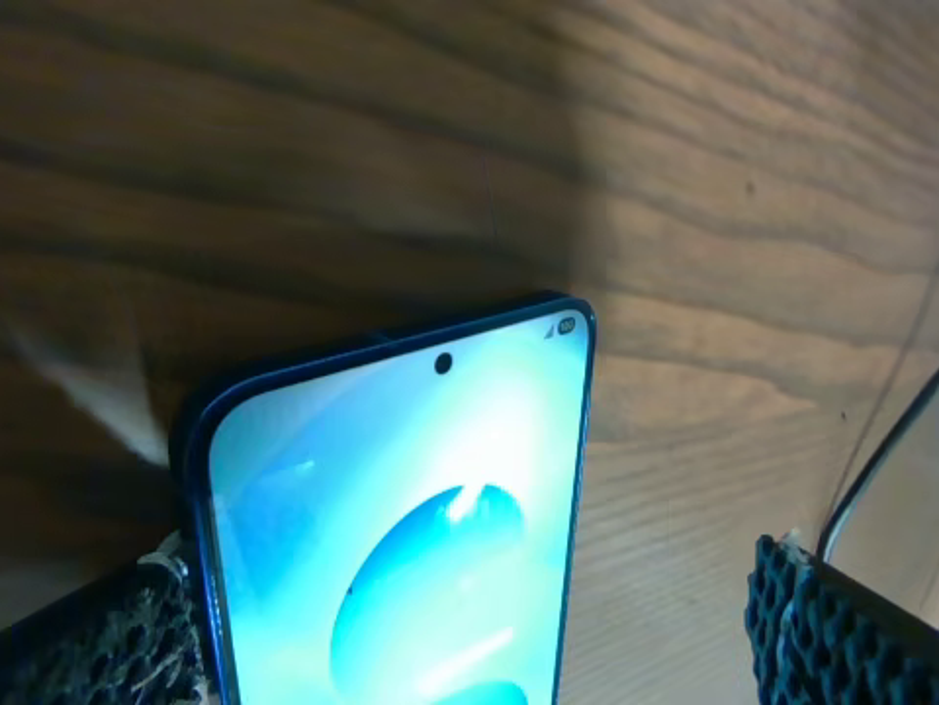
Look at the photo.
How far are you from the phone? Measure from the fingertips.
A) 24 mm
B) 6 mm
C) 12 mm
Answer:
A) 24 mm
